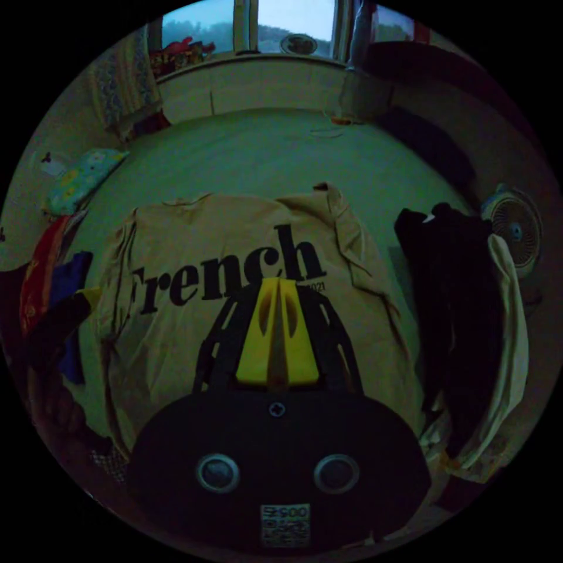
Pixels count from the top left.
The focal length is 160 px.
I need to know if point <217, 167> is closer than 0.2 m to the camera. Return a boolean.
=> false
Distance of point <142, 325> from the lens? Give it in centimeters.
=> 25.2 cm
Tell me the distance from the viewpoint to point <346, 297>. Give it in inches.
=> 10.8 in
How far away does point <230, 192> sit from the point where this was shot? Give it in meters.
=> 0.388 m
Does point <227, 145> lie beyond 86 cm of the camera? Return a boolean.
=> false
